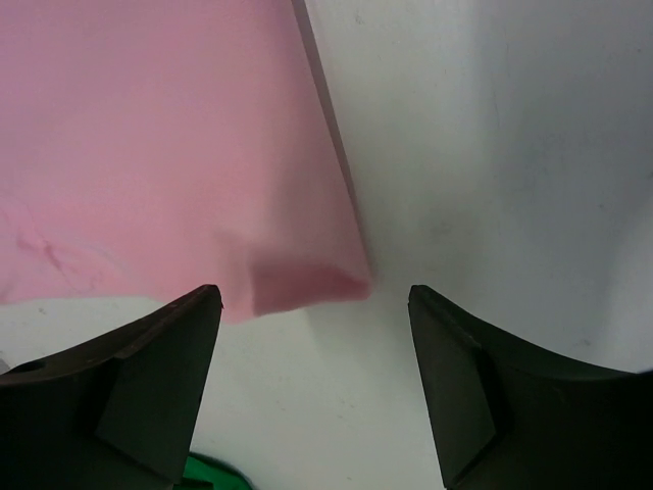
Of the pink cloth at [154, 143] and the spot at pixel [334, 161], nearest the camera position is the spot at pixel [334, 161].
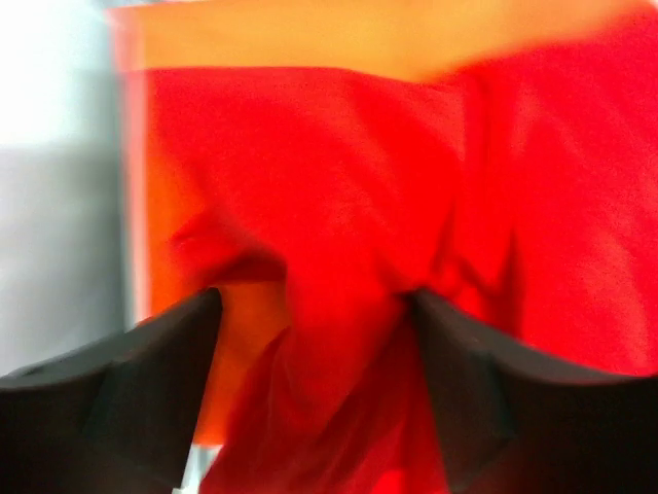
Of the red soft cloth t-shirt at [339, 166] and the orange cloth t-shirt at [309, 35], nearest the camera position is the red soft cloth t-shirt.
